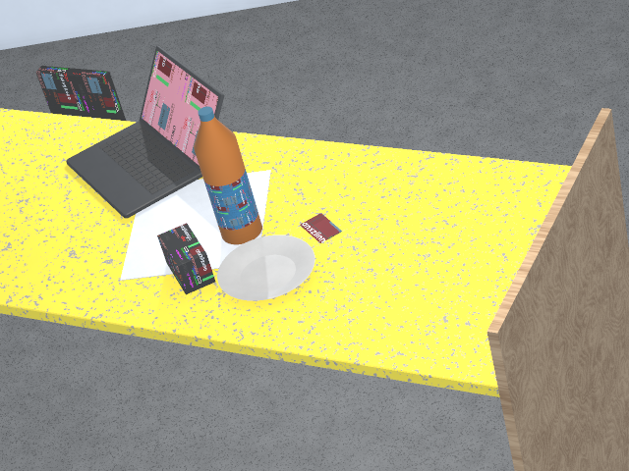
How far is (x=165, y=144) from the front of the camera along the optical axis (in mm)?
3825

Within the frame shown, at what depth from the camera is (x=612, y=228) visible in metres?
3.447

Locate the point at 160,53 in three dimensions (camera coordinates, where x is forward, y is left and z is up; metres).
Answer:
(3.846, 0.350, 0.415)

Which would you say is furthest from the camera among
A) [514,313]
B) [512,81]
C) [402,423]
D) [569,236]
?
[512,81]

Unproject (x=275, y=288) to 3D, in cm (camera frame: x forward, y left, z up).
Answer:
(335.5, 7.7, -10.6)

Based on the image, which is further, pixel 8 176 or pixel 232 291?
pixel 8 176

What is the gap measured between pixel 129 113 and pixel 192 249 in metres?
2.180

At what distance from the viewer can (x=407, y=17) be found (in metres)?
5.598

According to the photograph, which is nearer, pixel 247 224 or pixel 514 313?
pixel 514 313

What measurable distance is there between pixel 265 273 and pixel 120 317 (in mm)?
306

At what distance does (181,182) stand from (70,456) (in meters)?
0.965

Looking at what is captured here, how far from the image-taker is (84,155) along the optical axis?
12.667 ft

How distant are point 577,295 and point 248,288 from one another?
0.650 metres

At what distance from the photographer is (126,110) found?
5.516m

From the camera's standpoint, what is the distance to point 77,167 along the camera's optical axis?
3.829 metres

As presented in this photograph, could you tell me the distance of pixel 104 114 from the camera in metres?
5.279

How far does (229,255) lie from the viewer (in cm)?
344.3
